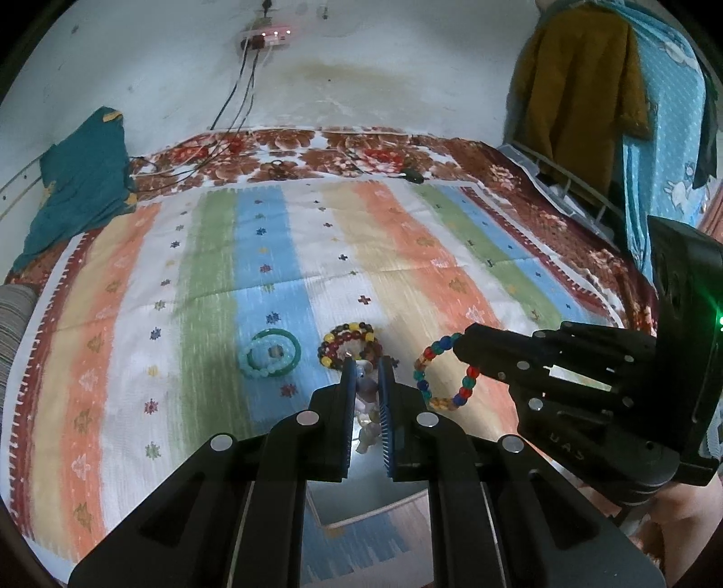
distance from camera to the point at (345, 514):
21.8 cm.
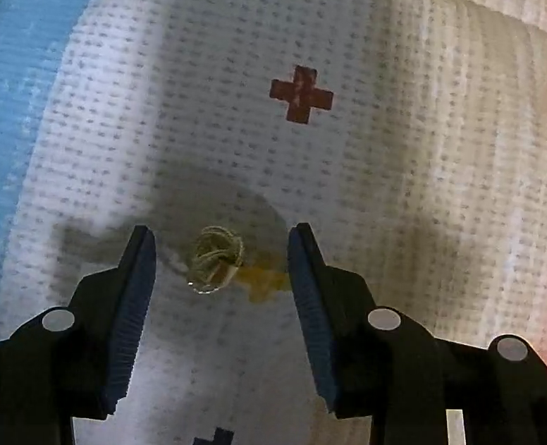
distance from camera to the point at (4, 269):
12.4 cm.
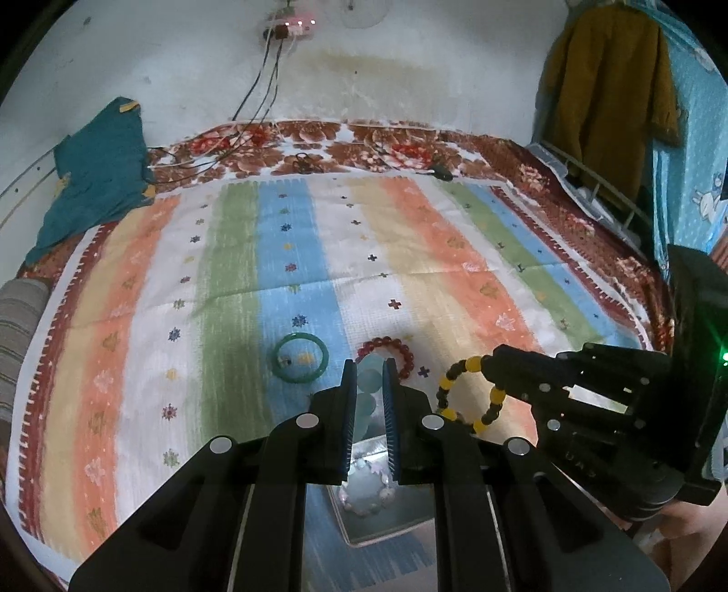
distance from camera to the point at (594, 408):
9.9 cm.
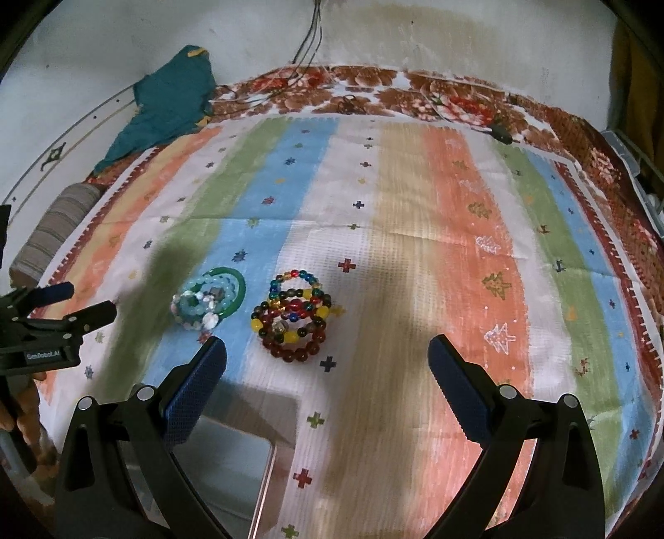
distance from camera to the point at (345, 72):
67.9 cm.
